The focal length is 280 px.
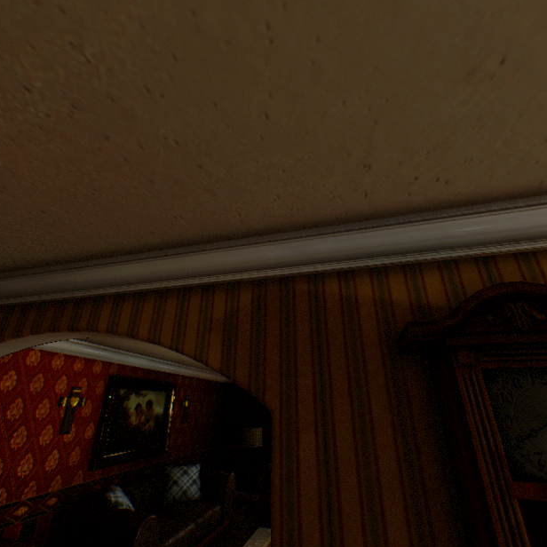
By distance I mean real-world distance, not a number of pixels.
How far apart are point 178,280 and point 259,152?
990 millimetres

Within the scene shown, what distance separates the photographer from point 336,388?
1308 mm

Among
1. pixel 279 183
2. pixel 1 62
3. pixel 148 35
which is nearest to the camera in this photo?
pixel 148 35

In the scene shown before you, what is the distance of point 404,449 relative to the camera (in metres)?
1.15

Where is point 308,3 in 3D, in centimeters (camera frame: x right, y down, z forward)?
(8, -65, 68)

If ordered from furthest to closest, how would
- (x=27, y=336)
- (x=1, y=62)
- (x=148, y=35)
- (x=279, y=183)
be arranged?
(x=27, y=336) > (x=279, y=183) > (x=1, y=62) > (x=148, y=35)

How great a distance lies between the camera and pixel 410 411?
120cm

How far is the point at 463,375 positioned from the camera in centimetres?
93

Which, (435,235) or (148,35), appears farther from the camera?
(435,235)

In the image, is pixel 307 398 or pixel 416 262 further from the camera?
pixel 416 262

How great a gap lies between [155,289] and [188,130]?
1107 mm

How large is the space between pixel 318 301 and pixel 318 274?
15 centimetres

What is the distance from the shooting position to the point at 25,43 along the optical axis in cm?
76

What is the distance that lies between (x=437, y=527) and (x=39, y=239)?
2359 millimetres

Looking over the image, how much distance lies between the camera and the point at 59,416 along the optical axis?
4.02 meters

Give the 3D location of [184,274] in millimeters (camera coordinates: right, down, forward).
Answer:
(-549, 8, 1745)

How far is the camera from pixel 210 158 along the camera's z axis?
1.11m

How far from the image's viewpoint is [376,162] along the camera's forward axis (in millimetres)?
1126

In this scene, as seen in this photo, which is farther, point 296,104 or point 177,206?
point 177,206

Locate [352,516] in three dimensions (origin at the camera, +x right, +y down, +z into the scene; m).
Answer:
(0.31, 0.95, 1.11)

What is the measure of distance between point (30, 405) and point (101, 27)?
467 cm

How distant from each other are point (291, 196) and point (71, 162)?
915 millimetres

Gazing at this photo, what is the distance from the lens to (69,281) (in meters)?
1.97
